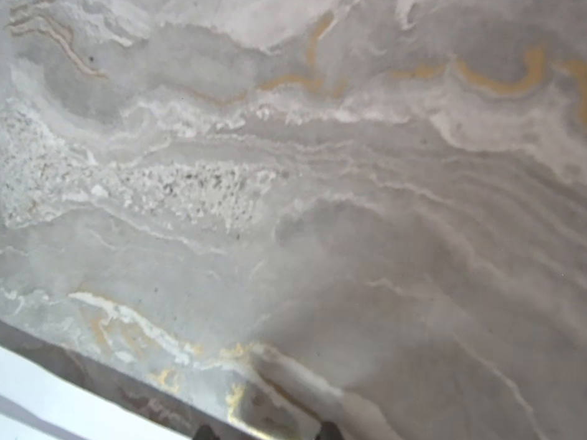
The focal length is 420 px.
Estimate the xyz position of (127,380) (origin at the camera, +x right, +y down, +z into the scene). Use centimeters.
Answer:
(-4.6, 4.1, 11.3)

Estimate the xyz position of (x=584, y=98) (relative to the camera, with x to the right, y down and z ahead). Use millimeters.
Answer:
(52, -21, 78)

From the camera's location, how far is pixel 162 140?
0.10 metres

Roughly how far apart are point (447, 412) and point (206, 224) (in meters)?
0.07

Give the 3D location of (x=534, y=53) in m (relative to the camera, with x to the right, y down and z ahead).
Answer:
(0.044, -0.029, 0.080)

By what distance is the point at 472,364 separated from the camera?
8.8cm

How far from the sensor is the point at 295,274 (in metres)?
0.10

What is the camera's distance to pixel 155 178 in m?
0.10

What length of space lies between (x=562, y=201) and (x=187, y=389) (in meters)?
0.09

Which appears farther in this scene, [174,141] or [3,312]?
[3,312]

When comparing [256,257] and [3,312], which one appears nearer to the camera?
[256,257]

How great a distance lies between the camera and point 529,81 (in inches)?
3.17

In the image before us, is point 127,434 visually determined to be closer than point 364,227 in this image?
No

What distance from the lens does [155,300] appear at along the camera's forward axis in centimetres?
10.8

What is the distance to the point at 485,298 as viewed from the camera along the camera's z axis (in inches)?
3.38

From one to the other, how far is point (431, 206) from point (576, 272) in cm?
2.8

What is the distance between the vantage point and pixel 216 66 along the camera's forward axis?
0.10 metres

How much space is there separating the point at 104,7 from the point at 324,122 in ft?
0.22

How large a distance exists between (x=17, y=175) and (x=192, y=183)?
5.9 cm

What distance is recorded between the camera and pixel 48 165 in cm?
11.5
